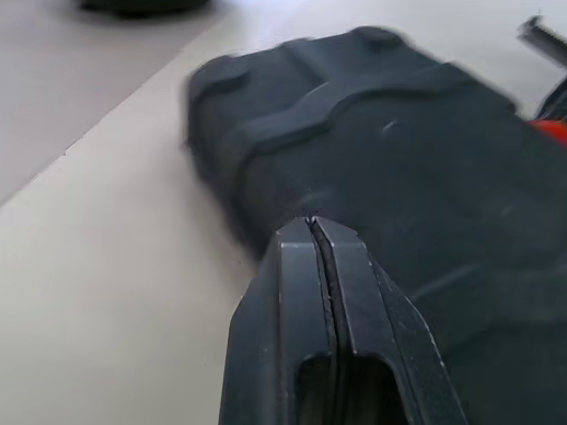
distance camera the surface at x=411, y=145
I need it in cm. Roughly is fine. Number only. 18
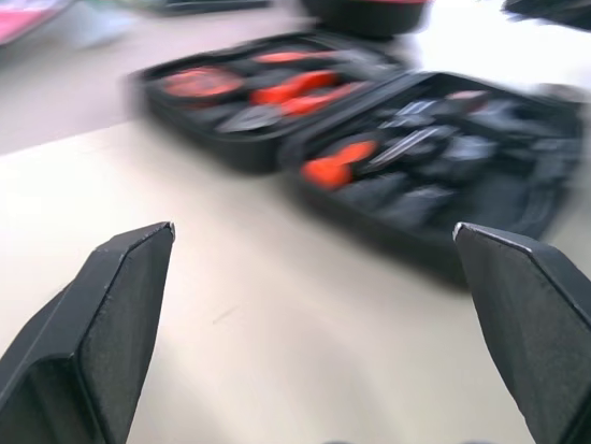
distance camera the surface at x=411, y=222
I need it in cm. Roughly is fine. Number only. 20
